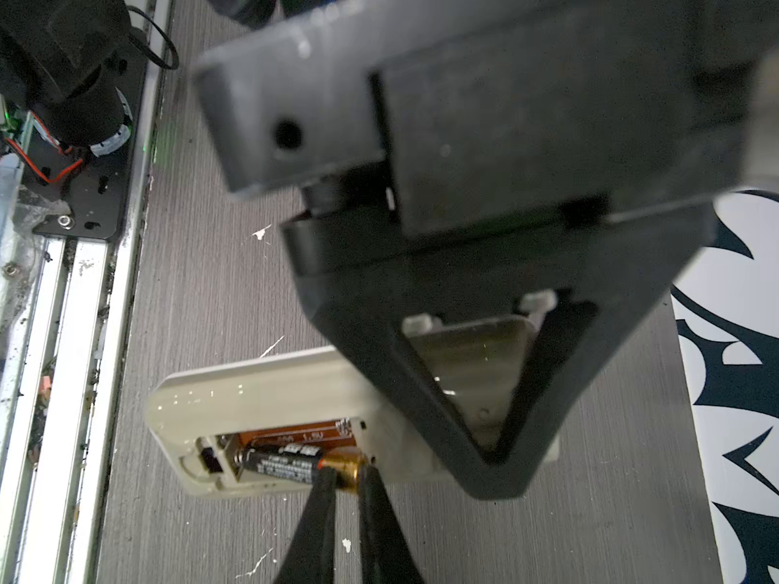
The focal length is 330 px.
[request] From the camera, which is not to the left of the other, the remote control @ (256, 394) or the metal rail @ (69, 353)?
[reply] the remote control
[request] Which way, left or right, would I slide the gripper in a photo edit to move it toward the metal rail @ (69, 353)?
[reply] left
